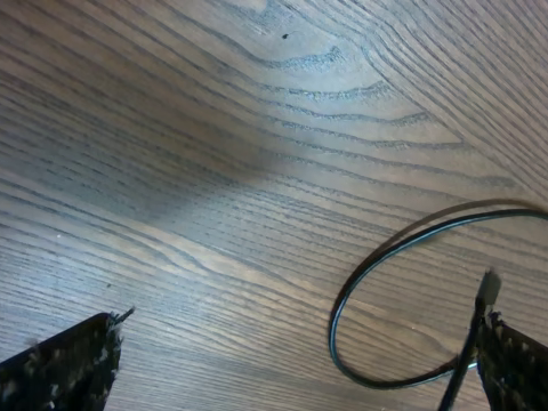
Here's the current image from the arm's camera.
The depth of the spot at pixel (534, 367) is 0.069 metres.
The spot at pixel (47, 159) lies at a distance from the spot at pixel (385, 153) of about 0.164 metres.
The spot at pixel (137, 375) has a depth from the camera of 0.234 metres.
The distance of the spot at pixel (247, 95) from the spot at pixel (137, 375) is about 0.181 metres.
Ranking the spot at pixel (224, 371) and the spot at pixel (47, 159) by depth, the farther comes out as the spot at pixel (224, 371).
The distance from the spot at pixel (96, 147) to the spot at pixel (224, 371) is 0.161 metres.
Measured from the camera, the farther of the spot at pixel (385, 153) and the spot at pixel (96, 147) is the spot at pixel (385, 153).
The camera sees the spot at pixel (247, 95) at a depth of 0.175 metres.
